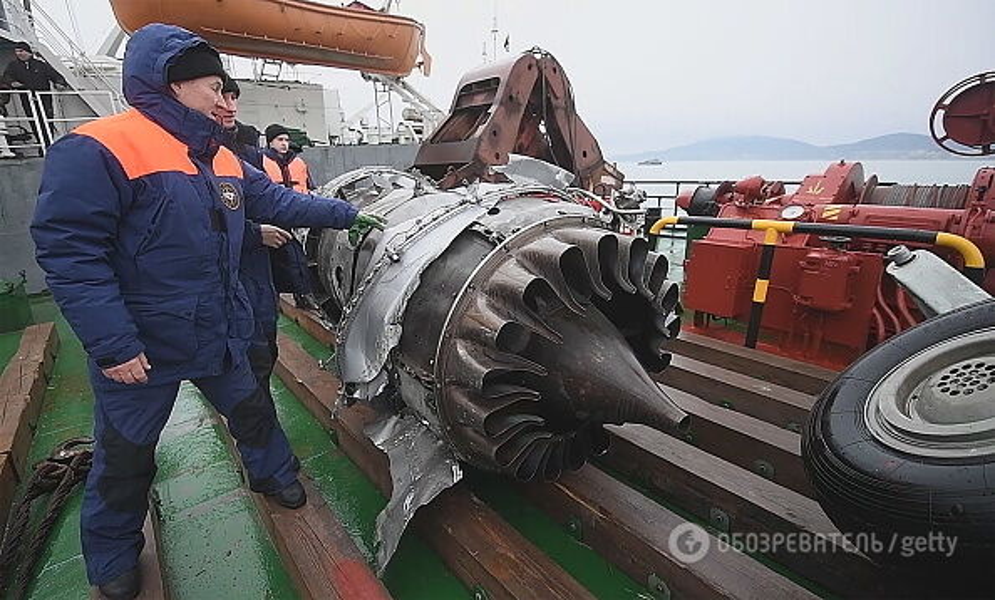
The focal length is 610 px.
Of the black rubber tire and the wooden plank at x=754, y=362, which is a longer way from the camera? Reply in plain English. The wooden plank is further away.
When you look at this picture and think about how far things are from the camera, which would you say is nearer, the worker in background at x=260, y=252 or the blue trousers at x=138, y=456? Reply in plain English. That's the blue trousers.
